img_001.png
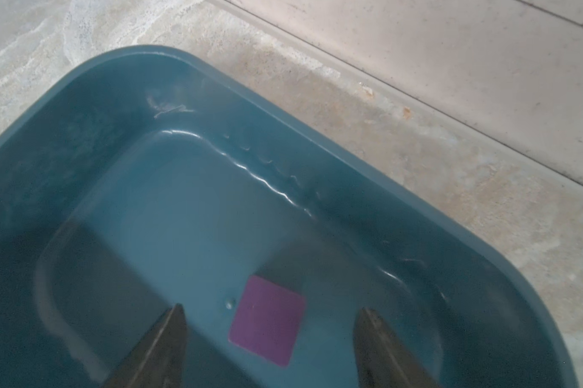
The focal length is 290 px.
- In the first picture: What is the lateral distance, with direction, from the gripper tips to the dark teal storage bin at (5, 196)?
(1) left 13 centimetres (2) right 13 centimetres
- (1) left 13 centimetres
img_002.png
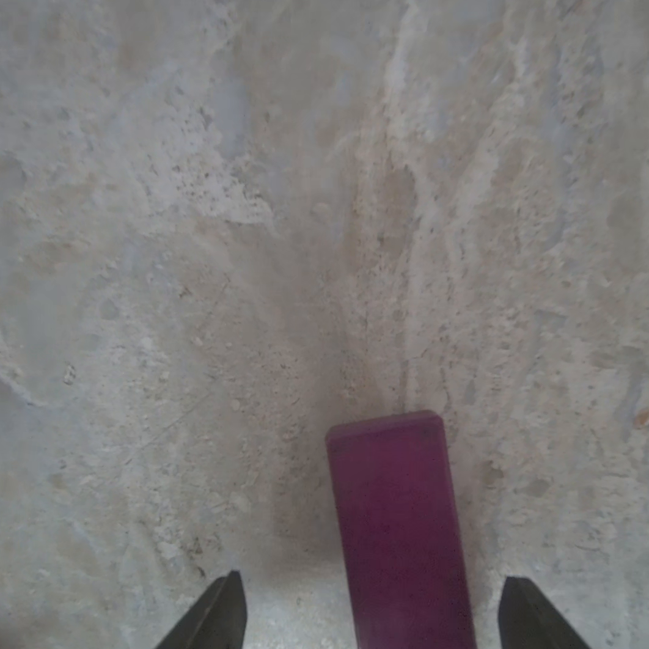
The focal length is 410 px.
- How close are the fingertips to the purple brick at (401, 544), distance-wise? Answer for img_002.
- 1 centimetre
